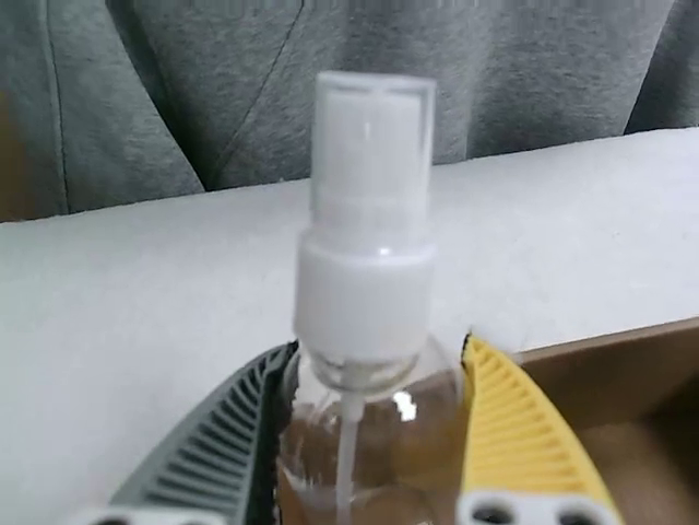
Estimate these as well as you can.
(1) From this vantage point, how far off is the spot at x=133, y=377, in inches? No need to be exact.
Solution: 7
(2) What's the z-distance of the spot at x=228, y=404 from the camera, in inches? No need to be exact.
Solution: 4
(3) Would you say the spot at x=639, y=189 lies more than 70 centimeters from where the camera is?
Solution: no
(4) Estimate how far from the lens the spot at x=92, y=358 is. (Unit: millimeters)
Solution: 194
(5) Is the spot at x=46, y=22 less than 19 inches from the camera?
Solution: yes
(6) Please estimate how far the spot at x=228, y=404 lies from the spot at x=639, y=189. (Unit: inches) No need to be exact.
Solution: 11
